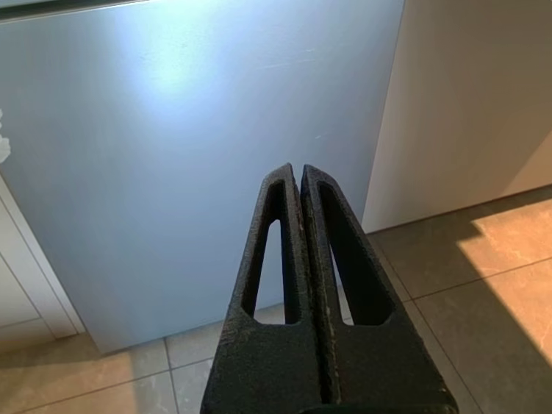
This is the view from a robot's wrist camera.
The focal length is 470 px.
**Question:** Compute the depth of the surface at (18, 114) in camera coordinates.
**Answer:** 61.4 centimeters

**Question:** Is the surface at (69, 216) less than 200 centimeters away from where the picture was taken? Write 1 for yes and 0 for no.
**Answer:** 1

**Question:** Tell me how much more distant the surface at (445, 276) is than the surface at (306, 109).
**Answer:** 46.2 centimeters

